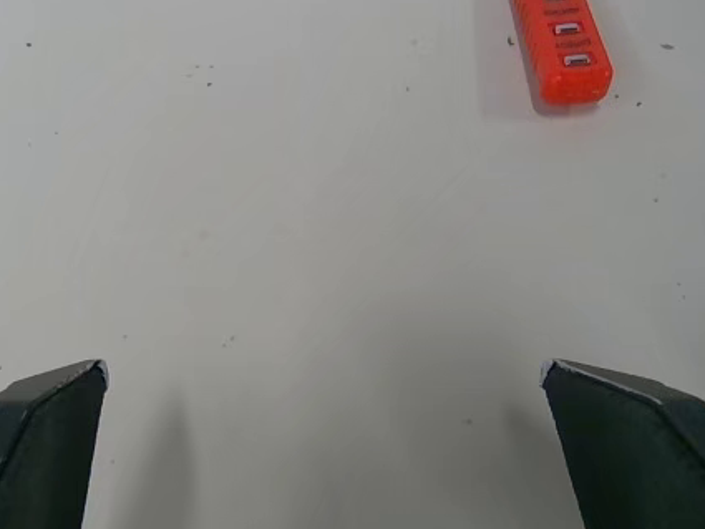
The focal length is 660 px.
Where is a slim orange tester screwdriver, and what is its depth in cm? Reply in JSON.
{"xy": [566, 50], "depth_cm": 16.4}
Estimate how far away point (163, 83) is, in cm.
18.6
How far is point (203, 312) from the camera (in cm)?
14.8
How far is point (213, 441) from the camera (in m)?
0.13
